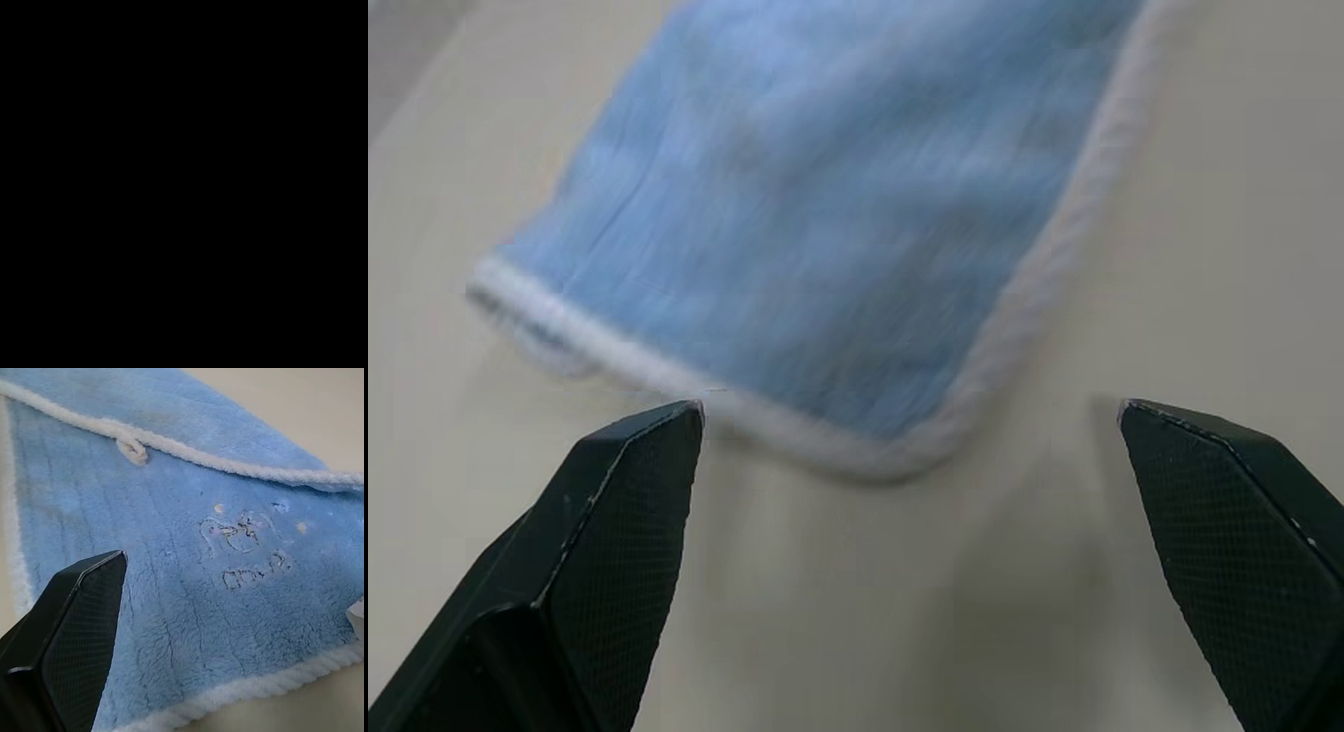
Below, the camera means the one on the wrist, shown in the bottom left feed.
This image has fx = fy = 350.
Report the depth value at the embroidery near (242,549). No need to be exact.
17 cm

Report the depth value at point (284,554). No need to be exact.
17 cm

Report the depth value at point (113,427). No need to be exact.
22 cm

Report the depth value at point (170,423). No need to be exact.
24 cm

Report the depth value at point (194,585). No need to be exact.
16 cm

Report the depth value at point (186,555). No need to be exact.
17 cm

